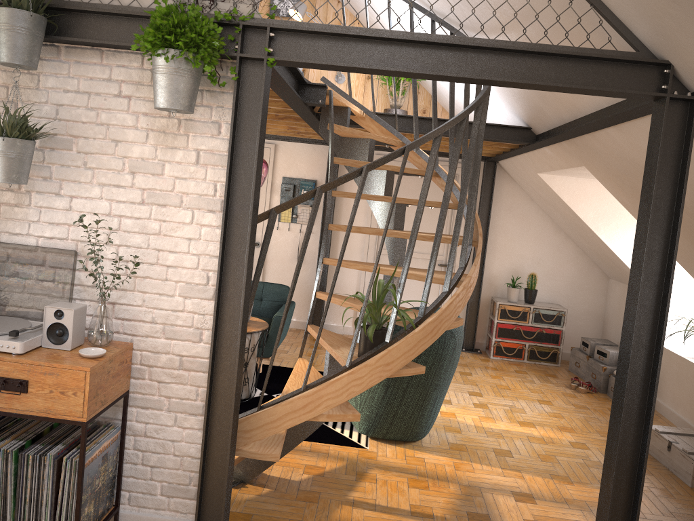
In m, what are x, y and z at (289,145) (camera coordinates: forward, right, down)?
(7.56, -0.72, -1.12)

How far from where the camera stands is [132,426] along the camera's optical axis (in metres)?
2.96

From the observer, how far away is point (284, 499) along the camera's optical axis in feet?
11.3

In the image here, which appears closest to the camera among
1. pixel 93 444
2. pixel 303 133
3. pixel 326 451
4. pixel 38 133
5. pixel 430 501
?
pixel 93 444

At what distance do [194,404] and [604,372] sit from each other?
15.7 feet

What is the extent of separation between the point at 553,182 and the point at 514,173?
0.94 metres

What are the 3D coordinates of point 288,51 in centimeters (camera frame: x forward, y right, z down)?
(276, -27, -84)

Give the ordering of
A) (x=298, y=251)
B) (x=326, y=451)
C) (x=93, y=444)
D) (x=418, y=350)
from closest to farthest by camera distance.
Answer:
(x=93, y=444) < (x=418, y=350) < (x=326, y=451) < (x=298, y=251)

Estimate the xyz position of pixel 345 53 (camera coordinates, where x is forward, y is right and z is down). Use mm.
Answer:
(2741, -5, -828)

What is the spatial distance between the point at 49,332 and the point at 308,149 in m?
5.17

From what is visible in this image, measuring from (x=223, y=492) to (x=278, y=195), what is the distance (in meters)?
5.07

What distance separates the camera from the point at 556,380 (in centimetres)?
656

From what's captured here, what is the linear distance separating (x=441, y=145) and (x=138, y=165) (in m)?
4.25

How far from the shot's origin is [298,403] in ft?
9.91

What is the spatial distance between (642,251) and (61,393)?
2583 millimetres

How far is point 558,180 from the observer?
616cm

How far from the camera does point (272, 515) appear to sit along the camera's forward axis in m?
3.27

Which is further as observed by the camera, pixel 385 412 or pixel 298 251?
pixel 298 251

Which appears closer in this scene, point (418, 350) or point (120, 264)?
point (120, 264)

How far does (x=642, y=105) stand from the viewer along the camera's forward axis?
9.41ft

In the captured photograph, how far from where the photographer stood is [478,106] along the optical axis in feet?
11.7

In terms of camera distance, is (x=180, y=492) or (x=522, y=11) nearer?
(x=180, y=492)

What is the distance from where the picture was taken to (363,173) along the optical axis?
303 centimetres
